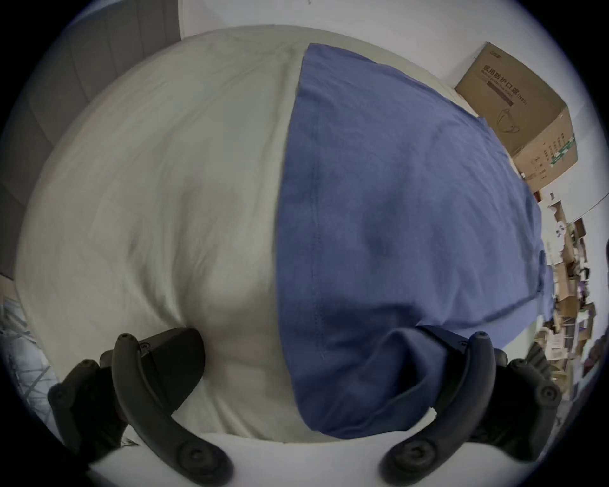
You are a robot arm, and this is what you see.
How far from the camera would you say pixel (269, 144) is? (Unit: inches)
Roughly 3.8 inches.
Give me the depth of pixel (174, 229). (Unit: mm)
Somewhere near 85 millimeters.
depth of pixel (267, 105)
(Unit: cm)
Around 10.7 centimeters.
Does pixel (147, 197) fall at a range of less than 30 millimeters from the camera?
No
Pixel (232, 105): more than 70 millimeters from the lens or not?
Yes
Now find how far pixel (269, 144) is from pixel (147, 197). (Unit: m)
0.084 meters or so.
